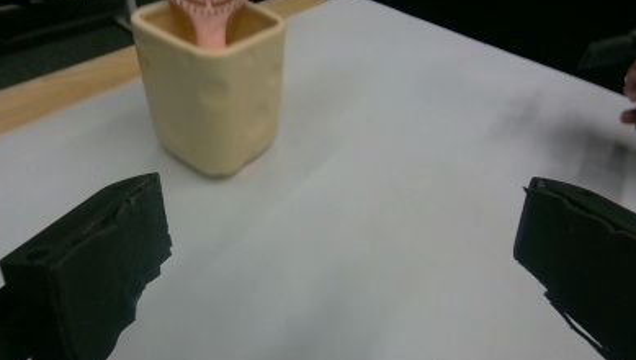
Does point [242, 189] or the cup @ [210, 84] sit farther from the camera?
point [242, 189]
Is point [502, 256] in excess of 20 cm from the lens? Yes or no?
Yes
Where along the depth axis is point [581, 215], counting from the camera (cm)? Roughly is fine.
7
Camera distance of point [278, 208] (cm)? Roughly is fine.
27
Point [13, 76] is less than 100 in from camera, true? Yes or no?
Yes
